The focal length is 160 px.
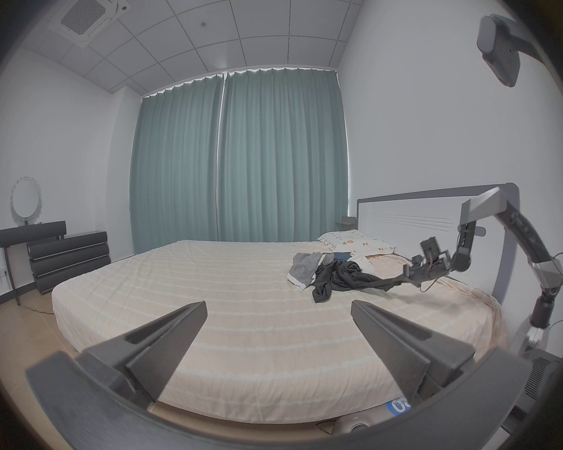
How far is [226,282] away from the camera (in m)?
0.695

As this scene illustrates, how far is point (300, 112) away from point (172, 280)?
2.297 meters

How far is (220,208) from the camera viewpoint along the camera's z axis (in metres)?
1.953

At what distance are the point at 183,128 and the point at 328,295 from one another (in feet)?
8.738

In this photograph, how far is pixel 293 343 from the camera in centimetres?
34.4

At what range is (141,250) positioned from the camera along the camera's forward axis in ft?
6.669

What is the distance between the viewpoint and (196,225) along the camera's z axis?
199.1cm

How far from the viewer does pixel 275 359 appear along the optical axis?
294mm

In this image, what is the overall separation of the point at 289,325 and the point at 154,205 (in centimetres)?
255.7

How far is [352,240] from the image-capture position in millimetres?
1128

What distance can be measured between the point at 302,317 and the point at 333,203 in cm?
174.7

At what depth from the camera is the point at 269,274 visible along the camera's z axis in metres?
0.800

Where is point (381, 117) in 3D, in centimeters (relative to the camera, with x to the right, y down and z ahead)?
(86.6, -92.7, 105.8)

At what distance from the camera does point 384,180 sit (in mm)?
1154

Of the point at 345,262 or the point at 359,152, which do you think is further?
the point at 359,152

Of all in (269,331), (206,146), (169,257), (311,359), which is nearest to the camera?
(311,359)

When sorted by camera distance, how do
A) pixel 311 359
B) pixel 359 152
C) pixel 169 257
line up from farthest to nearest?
pixel 359 152, pixel 169 257, pixel 311 359

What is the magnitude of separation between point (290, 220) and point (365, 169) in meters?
1.055

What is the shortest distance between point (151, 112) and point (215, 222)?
7.515 ft

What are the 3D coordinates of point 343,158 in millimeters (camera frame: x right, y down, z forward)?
(828, -886, 1916)

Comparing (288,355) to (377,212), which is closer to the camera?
(288,355)

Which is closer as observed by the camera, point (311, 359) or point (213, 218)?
point (311, 359)

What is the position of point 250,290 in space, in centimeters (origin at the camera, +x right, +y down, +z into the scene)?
(-13.1, 27.9, 63.3)
